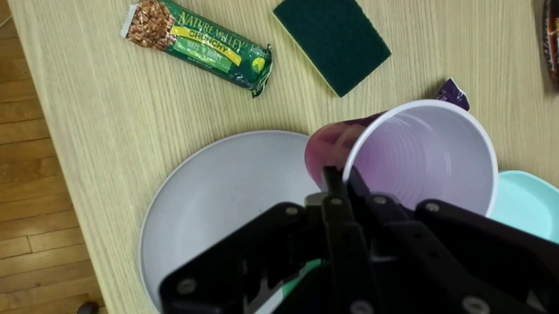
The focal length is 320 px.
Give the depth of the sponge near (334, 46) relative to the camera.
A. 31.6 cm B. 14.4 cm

A.

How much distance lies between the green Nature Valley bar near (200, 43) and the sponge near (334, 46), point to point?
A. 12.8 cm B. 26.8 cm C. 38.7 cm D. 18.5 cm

A.

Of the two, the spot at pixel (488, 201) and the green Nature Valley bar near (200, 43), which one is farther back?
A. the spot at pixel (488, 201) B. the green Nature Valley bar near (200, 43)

B.

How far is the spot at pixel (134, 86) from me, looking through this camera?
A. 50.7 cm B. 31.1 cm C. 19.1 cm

B.

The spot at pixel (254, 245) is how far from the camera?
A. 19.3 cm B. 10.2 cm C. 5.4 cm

B.

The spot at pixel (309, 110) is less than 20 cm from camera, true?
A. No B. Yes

A.

